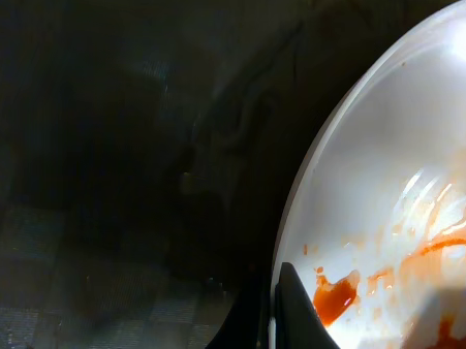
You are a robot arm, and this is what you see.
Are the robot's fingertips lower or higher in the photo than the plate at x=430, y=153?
Lower
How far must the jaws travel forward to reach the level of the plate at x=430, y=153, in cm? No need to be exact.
4 cm
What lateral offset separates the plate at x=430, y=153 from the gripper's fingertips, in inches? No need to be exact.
Right by 2 in
